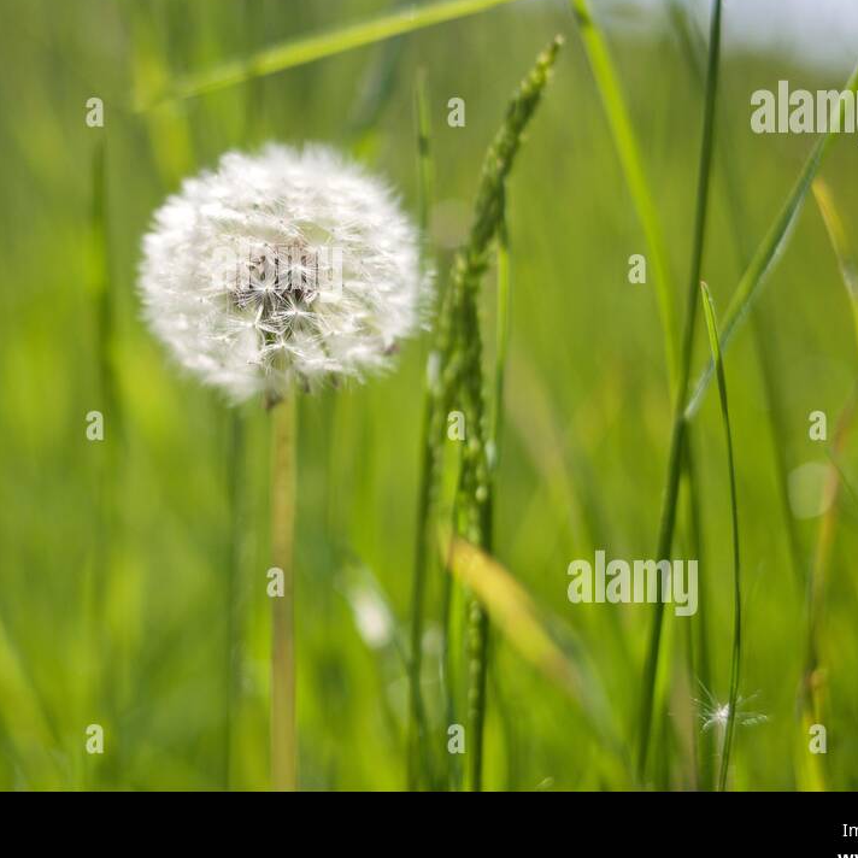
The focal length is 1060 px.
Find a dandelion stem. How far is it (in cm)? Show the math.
Pixel: (283, 599)
Edges: (283, 395), (283, 791)
Span in pixels = 791 - 395 = 396 px
Physical span ≈ 6.0 cm
Depth = focal length · physical span / span in pixels = 1060 · 6.0 / 396 = 16.1 cm
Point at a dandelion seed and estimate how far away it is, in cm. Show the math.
Pixel: (282, 274)
Edges: (137, 280), (419, 268)
Span in pixels = √((419 - 137)² + (280 - 268)²) = 282 px
Physical span ≈ 4.6 cm
Depth = focal length · physical span / span in pixels = 1060 · 4.6 / 282 = 17.3 cm
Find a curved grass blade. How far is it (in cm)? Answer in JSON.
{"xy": [391, 29], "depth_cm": 15.4}
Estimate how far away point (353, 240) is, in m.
0.17
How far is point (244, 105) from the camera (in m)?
0.21
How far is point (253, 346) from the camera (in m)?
0.16
